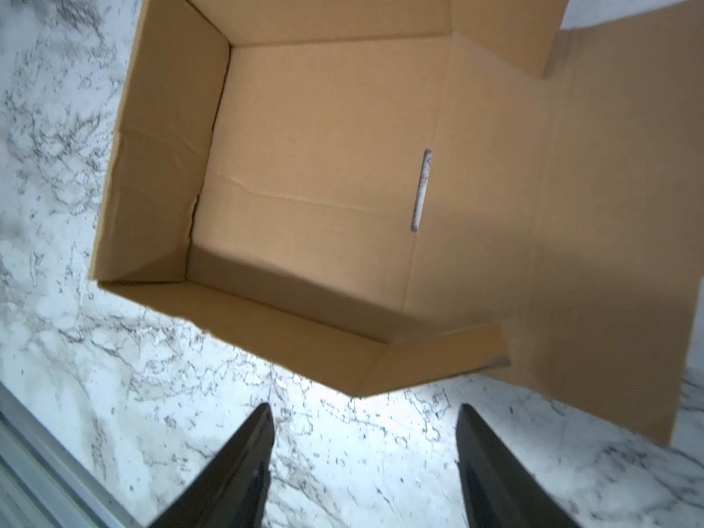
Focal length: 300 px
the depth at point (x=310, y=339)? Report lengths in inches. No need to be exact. I'd estimate 6 inches.
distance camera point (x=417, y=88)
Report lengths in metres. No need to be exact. Roughly 0.15 metres from the viewpoint.
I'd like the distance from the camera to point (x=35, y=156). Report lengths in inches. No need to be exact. 11 inches.
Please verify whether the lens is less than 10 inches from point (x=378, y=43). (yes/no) Yes
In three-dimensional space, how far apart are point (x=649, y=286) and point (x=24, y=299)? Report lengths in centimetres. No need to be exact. Somewhere around 43 centimetres.
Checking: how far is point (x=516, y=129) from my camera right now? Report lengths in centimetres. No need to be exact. Looks like 13 centimetres.
